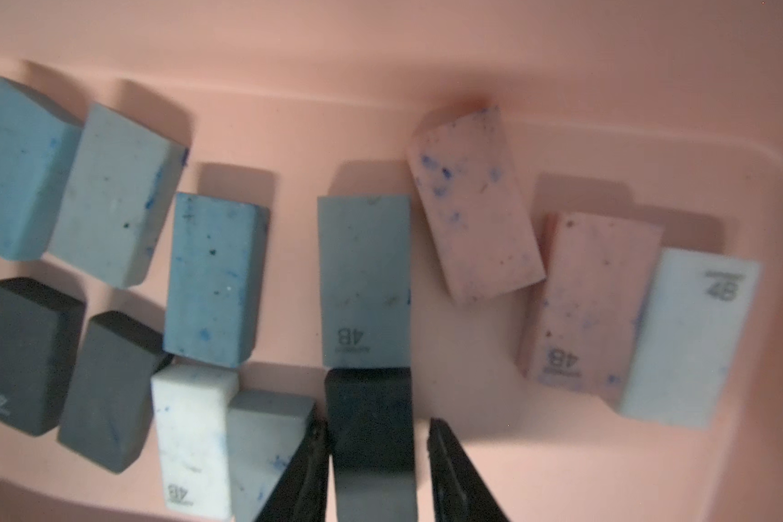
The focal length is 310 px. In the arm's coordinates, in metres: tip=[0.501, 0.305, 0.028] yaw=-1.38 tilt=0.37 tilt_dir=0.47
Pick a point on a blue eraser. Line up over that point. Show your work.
Blue eraser: pixel (220, 229)
Where the gripper would land: (372, 432)
Gap right in the image ≈ -0.042 m
Gap up in the image ≈ 0.058 m
Image right, in the arm's axes = (cos(yaw), sin(yaw)) = (cos(-1.38), sin(-1.38)) = (0.190, -0.982)
Image up, in the arm's axes = (-sin(yaw), cos(yaw)) = (0.982, 0.190)
Move = gap right × image right + gap up × image up = -0.042 × (0.190, -0.982) + 0.058 × (0.982, 0.190) = (0.049, 0.052) m
Target = tip + move = (0.501, 0.305) + (0.049, 0.052) = (0.550, 0.357) m
Distance to move = √(0.049² + 0.052²) = 0.071 m
Lined up before the move (within 0.02 m)? 0.071 ≥ 0.02, so no
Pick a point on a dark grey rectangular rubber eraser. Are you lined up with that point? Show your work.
Dark grey rectangular rubber eraser: pixel (108, 407)
Where the gripper would land: (372, 432)
Gap right in the image ≈ -0.084 m
Gap up in the image ≈ 0.005 m
Image right, in the arm's axes = (cos(yaw), sin(yaw)) = (cos(-1.38), sin(-1.38)) = (0.190, -0.982)
Image up, in the arm's axes = (-sin(yaw), cos(yaw)) = (0.982, 0.190)
Move = gap right × image right + gap up × image up = -0.084 × (0.190, -0.982) + 0.005 × (0.982, 0.190) = (-0.011, 0.083) m
Target = tip + move = (0.501, 0.305) + (-0.011, 0.083) = (0.490, 0.388) m
Distance to move = √((-0.011)² + 0.083²) = 0.084 m
Lined up (within 0.02 m)? 0.084 ≥ 0.02, so no
